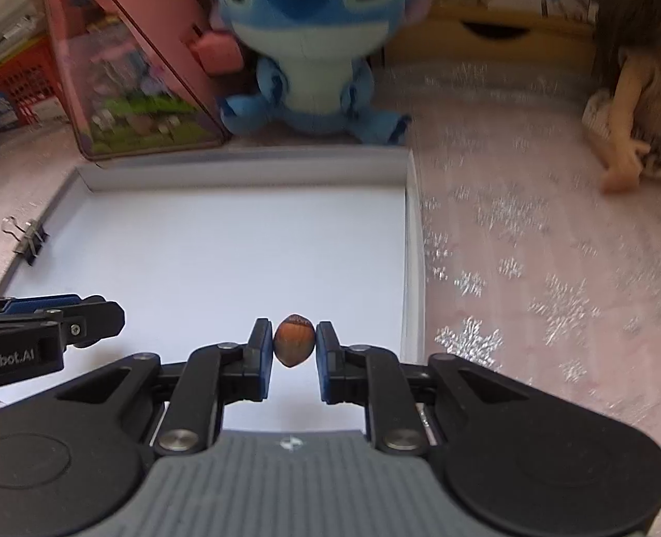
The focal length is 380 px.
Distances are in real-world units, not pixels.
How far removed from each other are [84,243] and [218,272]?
13.7cm

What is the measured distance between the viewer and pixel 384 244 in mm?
248

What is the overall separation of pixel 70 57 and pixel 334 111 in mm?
256

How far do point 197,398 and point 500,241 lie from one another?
0.23m

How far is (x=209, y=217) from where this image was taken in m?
0.28

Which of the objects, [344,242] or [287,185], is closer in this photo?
[344,242]

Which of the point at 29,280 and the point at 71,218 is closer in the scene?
the point at 29,280

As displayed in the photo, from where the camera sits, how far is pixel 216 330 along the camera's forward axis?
0.22m

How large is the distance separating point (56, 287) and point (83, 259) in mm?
34

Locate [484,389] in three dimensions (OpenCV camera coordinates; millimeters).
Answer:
(35, 28, 80)

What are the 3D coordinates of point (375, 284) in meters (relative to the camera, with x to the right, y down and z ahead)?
(0.027, 0.009, 0.233)

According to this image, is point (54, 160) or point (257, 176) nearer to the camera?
point (257, 176)

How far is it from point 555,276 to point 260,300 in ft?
0.62

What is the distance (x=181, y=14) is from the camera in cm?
28.2

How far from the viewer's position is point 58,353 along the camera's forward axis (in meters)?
0.12

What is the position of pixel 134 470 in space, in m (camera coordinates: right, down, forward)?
(-0.028, 0.031, 0.047)

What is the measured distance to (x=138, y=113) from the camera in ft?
1.05

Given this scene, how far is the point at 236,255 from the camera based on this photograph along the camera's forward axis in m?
0.26

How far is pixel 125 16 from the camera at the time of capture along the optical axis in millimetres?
226

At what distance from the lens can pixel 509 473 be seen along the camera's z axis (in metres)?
0.05

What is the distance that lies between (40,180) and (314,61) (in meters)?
0.34

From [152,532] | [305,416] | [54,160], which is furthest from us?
[54,160]

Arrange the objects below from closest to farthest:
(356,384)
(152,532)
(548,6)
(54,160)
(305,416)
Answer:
1. (152,532)
2. (356,384)
3. (305,416)
4. (548,6)
5. (54,160)
